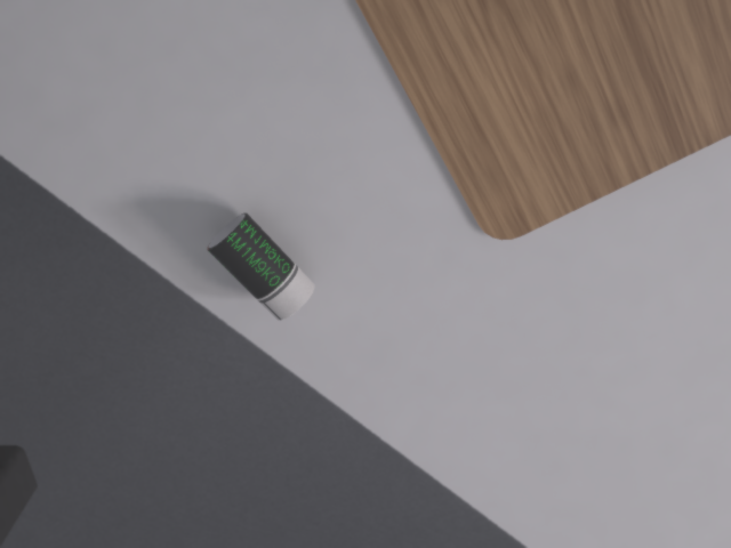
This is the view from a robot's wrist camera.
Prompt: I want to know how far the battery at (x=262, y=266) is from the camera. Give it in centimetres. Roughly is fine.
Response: 30

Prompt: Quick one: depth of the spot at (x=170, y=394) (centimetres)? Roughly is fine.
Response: 143

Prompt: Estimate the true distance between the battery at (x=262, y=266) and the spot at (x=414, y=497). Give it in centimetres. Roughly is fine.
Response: 138

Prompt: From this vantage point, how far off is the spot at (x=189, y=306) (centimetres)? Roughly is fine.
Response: 132

